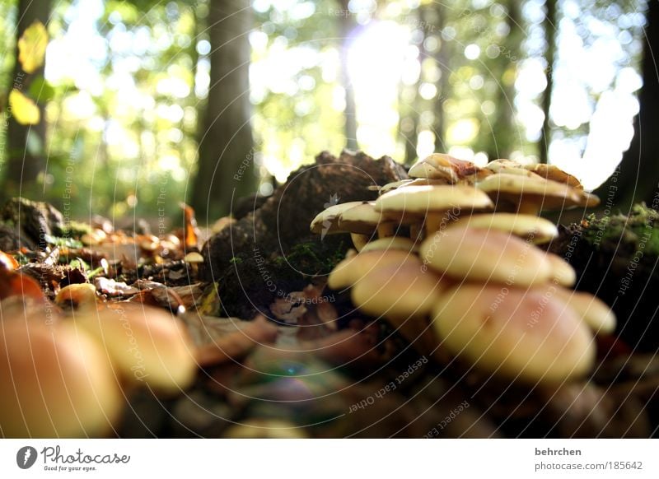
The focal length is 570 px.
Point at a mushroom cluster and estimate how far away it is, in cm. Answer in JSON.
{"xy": [474, 267], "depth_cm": 17.4}
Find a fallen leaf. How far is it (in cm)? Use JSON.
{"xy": [236, 341], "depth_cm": 19.5}
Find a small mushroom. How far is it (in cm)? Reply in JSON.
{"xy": [516, 333], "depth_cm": 16.8}
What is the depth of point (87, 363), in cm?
16.1
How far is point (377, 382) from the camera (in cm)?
18.8
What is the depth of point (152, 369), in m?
0.170
